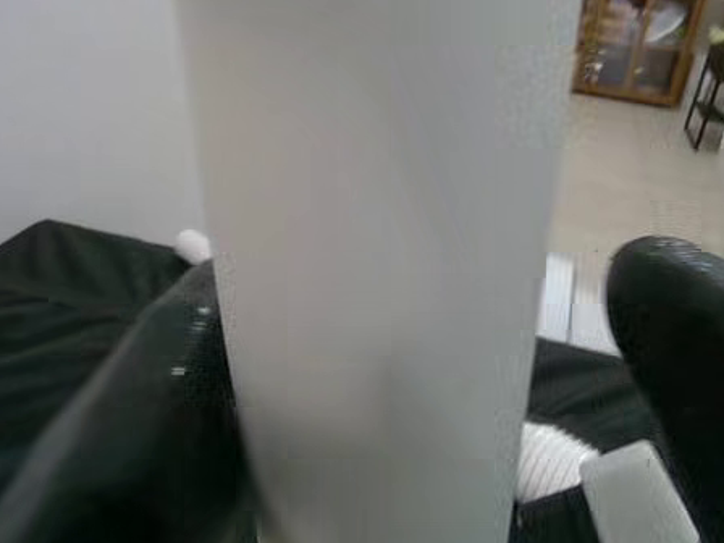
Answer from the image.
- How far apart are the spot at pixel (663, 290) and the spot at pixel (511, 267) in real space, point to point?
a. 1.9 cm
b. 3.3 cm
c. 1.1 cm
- b
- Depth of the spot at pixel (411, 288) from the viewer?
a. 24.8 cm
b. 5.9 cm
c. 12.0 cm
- b
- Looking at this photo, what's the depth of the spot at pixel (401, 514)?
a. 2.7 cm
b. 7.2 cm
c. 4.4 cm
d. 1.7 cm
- b
